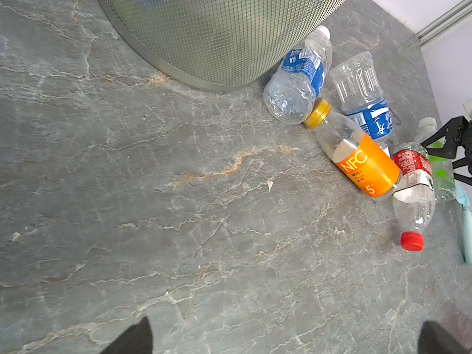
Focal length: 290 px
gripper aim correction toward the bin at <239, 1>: left: 1 in; up: 4 in
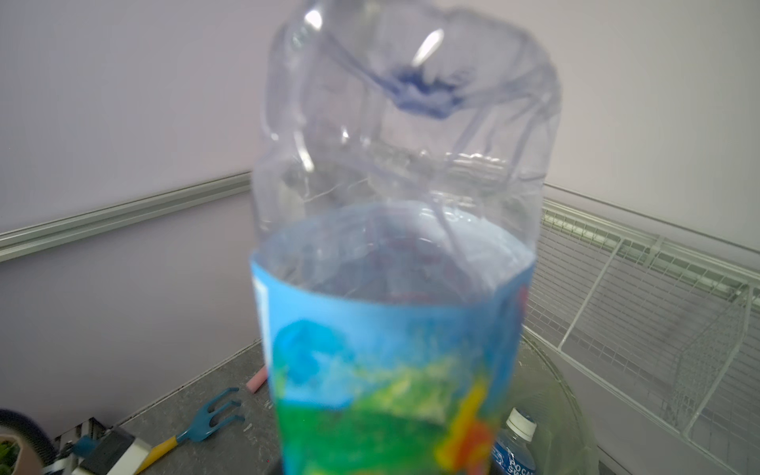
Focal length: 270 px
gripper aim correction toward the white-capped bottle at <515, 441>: right: 7 in; down: 11 in
